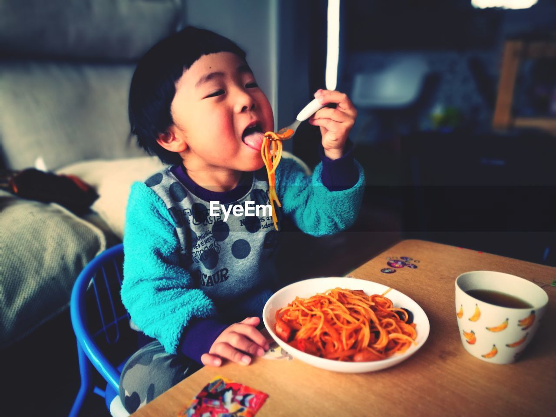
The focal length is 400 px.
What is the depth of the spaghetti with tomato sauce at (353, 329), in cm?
57.6
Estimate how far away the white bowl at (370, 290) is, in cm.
63.1
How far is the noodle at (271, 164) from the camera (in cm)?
79.9
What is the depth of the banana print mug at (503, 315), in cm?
52.7
